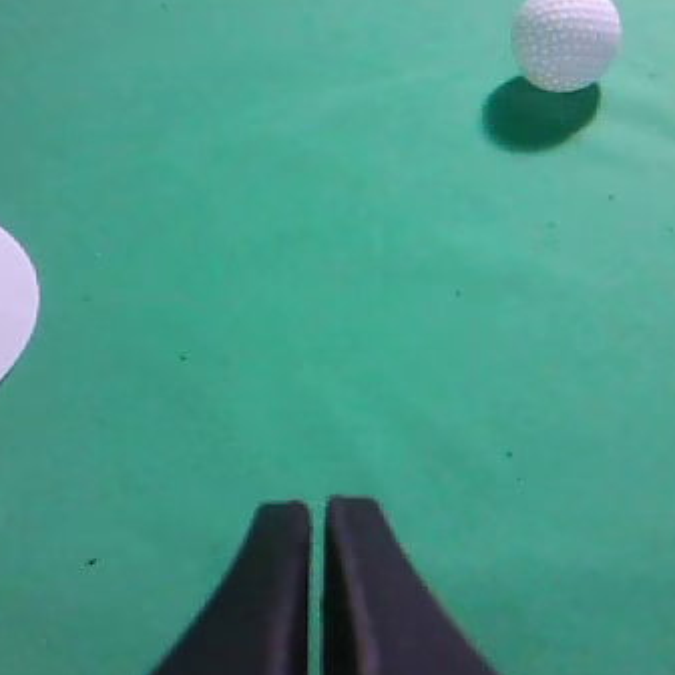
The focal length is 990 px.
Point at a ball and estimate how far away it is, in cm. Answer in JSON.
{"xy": [569, 23], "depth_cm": 35.7}
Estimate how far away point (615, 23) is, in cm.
36.4
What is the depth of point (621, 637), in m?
0.238
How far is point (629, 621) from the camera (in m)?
0.241
